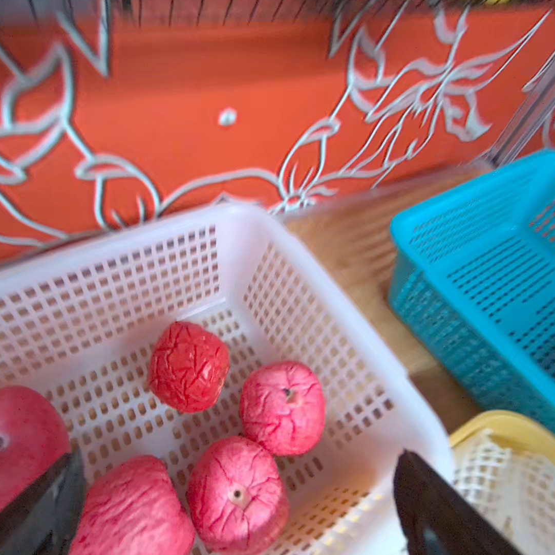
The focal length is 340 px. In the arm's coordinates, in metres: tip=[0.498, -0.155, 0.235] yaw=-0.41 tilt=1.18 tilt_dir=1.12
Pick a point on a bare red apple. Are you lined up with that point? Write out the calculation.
Bare red apple: pixel (6, 439)
Going straight down, the gripper lands at: (215, 534)
Offset right in the picture: about -0.138 m
Offset up in the picture: about 0.045 m
Picture right, in the arm's axes = (cos(yaw), sin(yaw)) = (cos(-0.41), sin(-0.41)) = (0.917, -0.399)
Picture up, in the arm's axes = (-sin(yaw), cos(yaw)) = (0.399, 0.917)
Move = offset right * picture right + offset up * picture up = -0.138 * (0.917, -0.399) + 0.045 * (0.399, 0.917) = (-0.109, 0.096) m
Goal = tip + move = (0.498, -0.155) + (-0.109, 0.096) = (0.389, -0.059) m
Distance to move = sqrt((-0.109)^2 + 0.096^2) = 0.145 m
Lined up (within 0.02 m)? 0.145 >= 0.02, so no
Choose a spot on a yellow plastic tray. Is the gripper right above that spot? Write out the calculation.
Yellow plastic tray: pixel (515, 432)
Going straight down, the gripper lands at: (215, 534)
Offset right in the picture: about 0.236 m
Offset up in the picture: about 0.064 m
Picture right, in the arm's axes = (cos(yaw), sin(yaw)) = (cos(-0.41), sin(-0.41)) = (0.917, -0.399)
Picture up, in the arm's axes = (-sin(yaw), cos(yaw)) = (0.399, 0.917)
Move = offset right * picture right + offset up * picture up = 0.236 * (0.917, -0.399) + 0.064 * (0.399, 0.917) = (0.242, -0.035) m
Goal = tip + move = (0.498, -0.155) + (0.242, -0.035) = (0.740, -0.190) m
Distance to move = sqrt(0.242^2 + (-0.035)^2) = 0.245 m
Lined up (within 0.02 m)? 0.245 >= 0.02, so no
